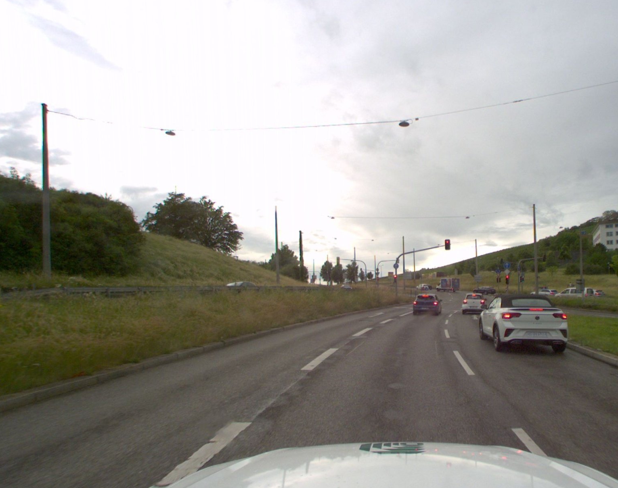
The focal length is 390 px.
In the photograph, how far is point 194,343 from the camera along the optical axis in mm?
10864

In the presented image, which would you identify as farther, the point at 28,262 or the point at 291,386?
the point at 28,262

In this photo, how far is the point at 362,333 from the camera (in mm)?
13827

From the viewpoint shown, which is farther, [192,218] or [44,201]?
[192,218]

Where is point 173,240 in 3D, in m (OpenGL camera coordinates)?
(-17.30, 0.15, -57.36)

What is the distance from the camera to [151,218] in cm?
6694

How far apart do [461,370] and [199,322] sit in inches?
283

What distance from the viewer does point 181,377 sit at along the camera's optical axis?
24.4ft

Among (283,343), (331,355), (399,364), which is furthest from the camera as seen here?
(283,343)

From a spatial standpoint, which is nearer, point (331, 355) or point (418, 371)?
point (418, 371)

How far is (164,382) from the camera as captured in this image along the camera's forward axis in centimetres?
705

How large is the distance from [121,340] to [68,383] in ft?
4.62

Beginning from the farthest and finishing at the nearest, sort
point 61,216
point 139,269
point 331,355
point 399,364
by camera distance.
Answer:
point 139,269 > point 61,216 > point 331,355 > point 399,364

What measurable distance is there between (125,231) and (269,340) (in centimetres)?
2876

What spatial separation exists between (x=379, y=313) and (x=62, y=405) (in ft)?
72.6

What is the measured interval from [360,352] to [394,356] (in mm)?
1163

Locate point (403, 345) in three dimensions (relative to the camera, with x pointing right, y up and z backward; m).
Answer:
(2.72, -2.86, -10.75)

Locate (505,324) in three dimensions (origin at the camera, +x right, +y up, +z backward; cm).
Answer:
(486, -194, -880)

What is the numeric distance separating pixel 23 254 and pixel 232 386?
2601 cm

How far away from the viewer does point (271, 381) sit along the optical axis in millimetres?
6808

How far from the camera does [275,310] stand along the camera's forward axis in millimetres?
16921

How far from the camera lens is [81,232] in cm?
3207

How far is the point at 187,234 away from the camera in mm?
68059
